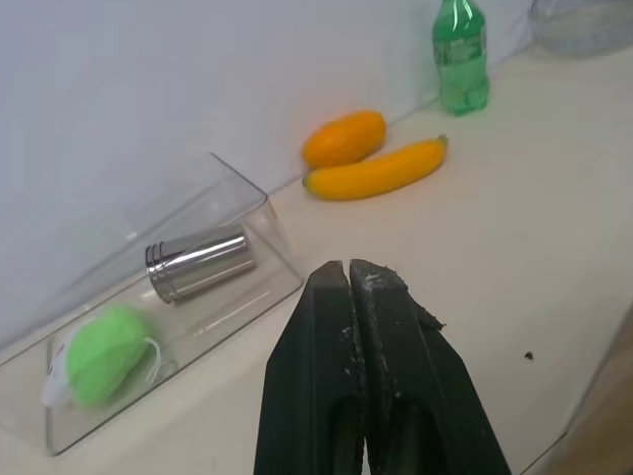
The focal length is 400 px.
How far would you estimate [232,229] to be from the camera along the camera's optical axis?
378 millimetres

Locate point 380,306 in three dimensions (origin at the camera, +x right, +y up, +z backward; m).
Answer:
(0.011, -0.012, -0.072)

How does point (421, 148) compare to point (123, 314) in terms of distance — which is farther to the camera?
point (421, 148)

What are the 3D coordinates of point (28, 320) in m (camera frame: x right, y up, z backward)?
(-0.311, -0.090, -0.429)

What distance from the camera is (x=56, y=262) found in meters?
0.419

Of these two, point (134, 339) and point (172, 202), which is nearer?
point (134, 339)

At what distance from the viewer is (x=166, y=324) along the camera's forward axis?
36.5cm

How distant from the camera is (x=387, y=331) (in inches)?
2.63

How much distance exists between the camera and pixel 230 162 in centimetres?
46.9

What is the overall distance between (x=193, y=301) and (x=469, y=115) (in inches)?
16.03

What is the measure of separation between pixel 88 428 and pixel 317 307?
316mm

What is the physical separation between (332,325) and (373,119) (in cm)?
46.0

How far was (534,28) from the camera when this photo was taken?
0.558 meters

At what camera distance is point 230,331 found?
0.340 m

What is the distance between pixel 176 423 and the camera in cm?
28.6

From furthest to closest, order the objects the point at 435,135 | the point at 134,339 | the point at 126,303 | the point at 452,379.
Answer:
the point at 435,135, the point at 126,303, the point at 134,339, the point at 452,379

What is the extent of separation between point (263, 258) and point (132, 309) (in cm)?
12.8

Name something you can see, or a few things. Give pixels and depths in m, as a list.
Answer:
- metal cup (199, 263): 0.370 m
- green ball (105, 352): 0.308 m
